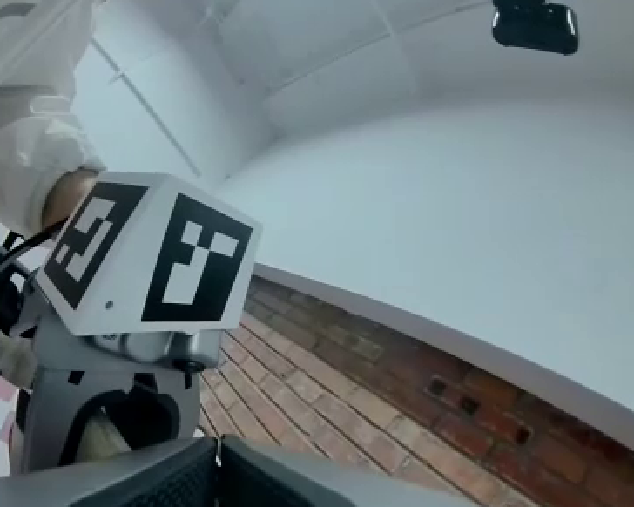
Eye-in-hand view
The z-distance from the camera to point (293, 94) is 209.2 centimeters.
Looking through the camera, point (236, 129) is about 232.6 centimeters away.
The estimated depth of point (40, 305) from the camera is 7.3 centimeters.
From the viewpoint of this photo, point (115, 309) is 7.2 centimeters away.
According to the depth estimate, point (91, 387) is 8.0 centimeters from the camera.
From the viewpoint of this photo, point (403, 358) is 60.4 centimeters away.
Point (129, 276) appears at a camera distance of 7.7 centimeters.
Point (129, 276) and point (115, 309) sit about 1.3 centimeters from each other.
